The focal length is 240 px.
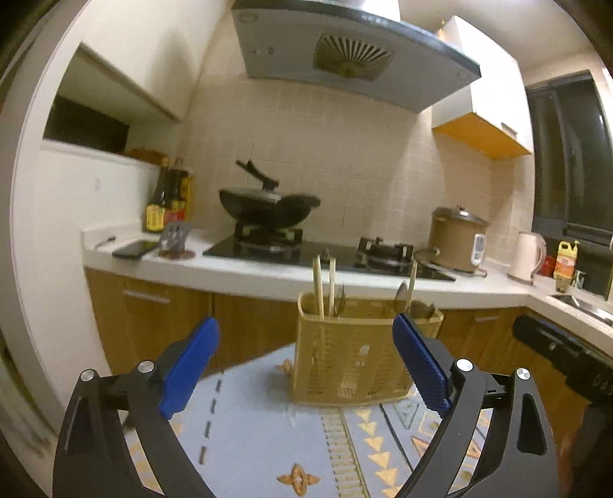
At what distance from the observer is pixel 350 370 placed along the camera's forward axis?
26.2 centimetres

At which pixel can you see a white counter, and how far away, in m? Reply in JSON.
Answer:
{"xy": [267, 275], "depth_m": 0.463}

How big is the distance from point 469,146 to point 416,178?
1.550 ft

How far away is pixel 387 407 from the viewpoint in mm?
270

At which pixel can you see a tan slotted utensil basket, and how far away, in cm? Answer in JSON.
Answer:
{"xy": [352, 356], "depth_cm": 25.6}

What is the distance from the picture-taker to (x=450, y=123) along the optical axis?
2.825 feet

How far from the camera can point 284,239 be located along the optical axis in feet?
2.479

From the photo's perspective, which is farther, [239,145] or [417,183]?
[417,183]

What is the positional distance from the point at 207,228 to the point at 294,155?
502 mm

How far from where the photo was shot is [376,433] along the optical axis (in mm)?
225

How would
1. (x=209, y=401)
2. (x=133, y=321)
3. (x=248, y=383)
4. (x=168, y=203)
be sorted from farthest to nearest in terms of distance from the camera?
1. (x=168, y=203)
2. (x=133, y=321)
3. (x=248, y=383)
4. (x=209, y=401)

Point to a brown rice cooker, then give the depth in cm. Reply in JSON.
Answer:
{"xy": [455, 238], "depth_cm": 78.1}

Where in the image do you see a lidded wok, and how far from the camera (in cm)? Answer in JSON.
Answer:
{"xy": [267, 203], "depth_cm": 61.1}

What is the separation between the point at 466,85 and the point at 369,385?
1051 mm

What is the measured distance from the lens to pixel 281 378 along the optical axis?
1.064ft

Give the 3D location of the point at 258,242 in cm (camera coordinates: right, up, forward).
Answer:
(-14.4, 3.7, 70.9)

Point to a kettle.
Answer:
(528, 256)

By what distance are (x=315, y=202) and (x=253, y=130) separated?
69.0cm

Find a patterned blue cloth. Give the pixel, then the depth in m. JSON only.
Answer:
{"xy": [267, 441], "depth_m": 0.206}

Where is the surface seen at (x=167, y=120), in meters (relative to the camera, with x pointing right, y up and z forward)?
(-0.638, 0.619, 0.818)

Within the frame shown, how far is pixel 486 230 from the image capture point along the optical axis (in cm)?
113.8

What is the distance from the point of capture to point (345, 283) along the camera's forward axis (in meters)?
0.482

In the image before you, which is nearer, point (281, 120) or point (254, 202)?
point (254, 202)
